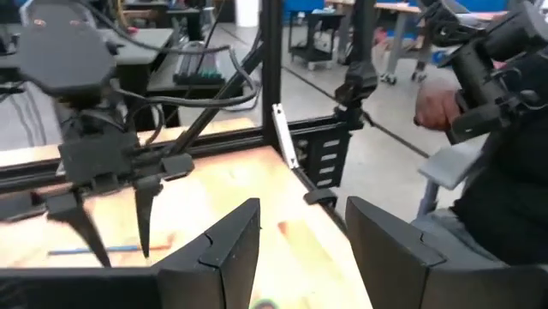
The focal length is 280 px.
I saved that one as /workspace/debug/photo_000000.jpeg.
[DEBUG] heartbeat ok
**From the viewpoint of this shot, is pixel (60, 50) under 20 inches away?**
Yes.

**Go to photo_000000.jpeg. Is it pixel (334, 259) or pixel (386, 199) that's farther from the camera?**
Pixel (386, 199).

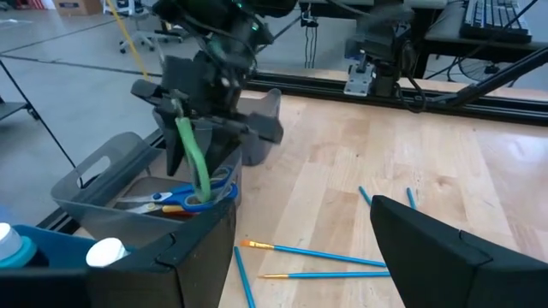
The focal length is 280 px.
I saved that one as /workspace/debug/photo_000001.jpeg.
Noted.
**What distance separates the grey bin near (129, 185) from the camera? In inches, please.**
16.9 inches.

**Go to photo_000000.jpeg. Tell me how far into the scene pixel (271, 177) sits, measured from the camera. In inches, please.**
22.4 inches.

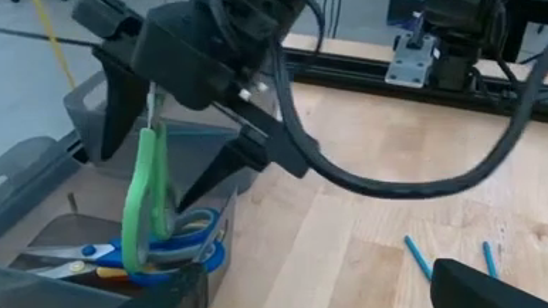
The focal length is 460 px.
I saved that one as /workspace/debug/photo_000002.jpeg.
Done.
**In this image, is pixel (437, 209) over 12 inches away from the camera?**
Yes.

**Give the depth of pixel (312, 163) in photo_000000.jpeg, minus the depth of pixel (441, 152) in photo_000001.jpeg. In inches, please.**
11.1 inches.

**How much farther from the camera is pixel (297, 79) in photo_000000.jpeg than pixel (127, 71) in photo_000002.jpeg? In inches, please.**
140.2 inches.

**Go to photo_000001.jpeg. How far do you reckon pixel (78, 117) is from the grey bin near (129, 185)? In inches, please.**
96.0 inches.

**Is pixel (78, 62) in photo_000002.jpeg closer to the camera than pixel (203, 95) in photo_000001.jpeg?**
No.

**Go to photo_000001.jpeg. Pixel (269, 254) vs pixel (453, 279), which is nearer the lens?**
Pixel (453, 279).

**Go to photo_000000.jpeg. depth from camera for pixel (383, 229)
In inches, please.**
3.0 inches.

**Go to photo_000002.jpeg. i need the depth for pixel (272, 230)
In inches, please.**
16.4 inches.

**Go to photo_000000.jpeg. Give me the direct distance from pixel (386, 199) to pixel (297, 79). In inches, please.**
98.5 inches.

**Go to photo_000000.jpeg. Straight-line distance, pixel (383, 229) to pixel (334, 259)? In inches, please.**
14.0 inches.

